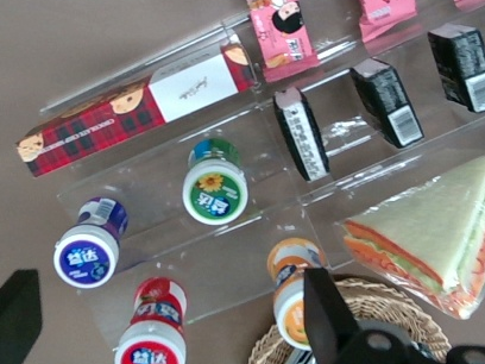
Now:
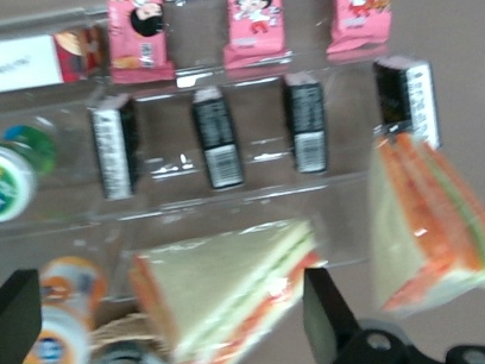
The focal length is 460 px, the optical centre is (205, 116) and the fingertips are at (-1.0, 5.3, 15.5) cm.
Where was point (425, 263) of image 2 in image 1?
out of view
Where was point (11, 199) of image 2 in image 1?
[234, 200]
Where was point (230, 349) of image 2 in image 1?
[478, 277]
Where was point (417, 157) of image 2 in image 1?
out of view
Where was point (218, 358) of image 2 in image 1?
[473, 286]
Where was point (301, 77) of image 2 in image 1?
[453, 29]
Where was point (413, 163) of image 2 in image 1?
out of view
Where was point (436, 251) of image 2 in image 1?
out of view
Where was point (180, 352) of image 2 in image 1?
[445, 286]
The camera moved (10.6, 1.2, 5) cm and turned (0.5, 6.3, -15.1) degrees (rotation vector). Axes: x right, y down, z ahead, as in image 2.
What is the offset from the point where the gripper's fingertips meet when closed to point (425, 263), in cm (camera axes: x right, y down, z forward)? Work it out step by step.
Same point in image 1: out of view, so can't triangulate
Depth by eye ≈ 26.7 cm
Right of the camera ≈ 12.9 cm
Down from the camera ≈ 8.7 cm
Offset = (right, down, depth) - fingertips = (12.9, 8.7, 26.7) - (-1.0, 5.3, 15.5) = (13.9, 3.4, 11.2) cm
Is that point where the fingertips would close? no
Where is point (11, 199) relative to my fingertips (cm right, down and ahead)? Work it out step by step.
Same point in image 1: (234, 200)
Lens distortion: small
With the camera's turn undone = (234, 200) rotated by (-0.5, -6.3, 15.1) degrees = (160, 202)
Parallax in x = 160 - 11 = 149 px
Pixels from centre = 160 - 205 = -45 px
Depth = (focal length * move right - pixels from centre * move ahead) / parallax = (460 * 10.6 - (-45) * 5) / 149 = (4876 - (-225)) / 149 = 5101 / 149 = 34.2 cm
Right of the camera = (x - centre x) * depth / focal length = (11 - 205) * 34.2 / 460 = -14.4 cm
Down from the camera = (y - centre y) * depth / focal length = (199 - 116) * 34.2 / 460 = 6.2 cm
Offset = (right, down, depth) - fingertips = (-14.4, 6.2, 34.2) - (-1.0, 5.3, 15.5) = (-13.4, 0.9, 18.7) cm
Is that point where the fingertips would close? no
